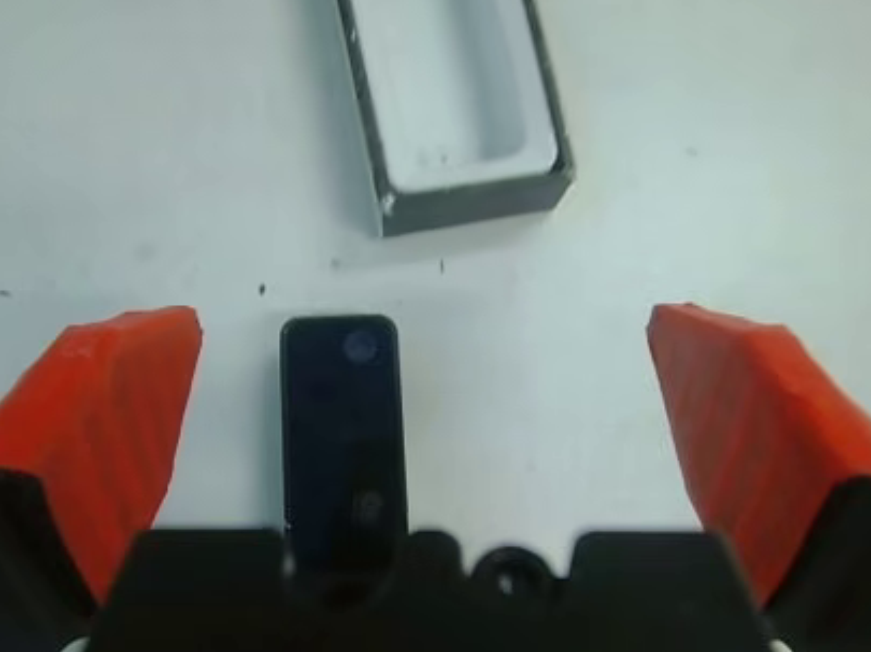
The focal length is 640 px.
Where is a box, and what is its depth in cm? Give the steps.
Position in the image: (439, 29)
Edges: (344, 38), (532, 1)
Apparent size = √((532 − 344)² + (38 − 1)²) = 192 px
Actual size ≈ 4.8 cm
Distance from the camera = focal length × actual size ÷ apparent size = 640 × 4.8 ÷ 192 = 16.0 cm
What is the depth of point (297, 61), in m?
0.173
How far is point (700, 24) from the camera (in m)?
0.183
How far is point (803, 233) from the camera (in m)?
0.175
